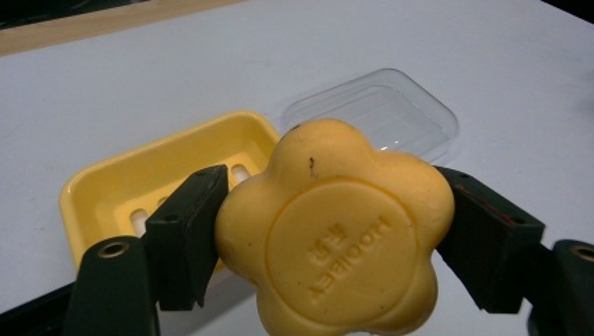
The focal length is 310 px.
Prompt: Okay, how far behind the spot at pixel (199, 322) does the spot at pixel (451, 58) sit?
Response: 0.167 m

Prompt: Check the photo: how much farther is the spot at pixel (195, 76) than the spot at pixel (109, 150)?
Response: 0.056 m

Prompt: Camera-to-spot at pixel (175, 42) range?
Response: 0.313 m

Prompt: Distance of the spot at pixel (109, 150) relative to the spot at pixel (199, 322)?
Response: 0.146 m

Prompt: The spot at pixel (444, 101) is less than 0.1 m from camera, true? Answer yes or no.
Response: no

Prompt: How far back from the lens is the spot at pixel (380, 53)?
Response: 0.327 m

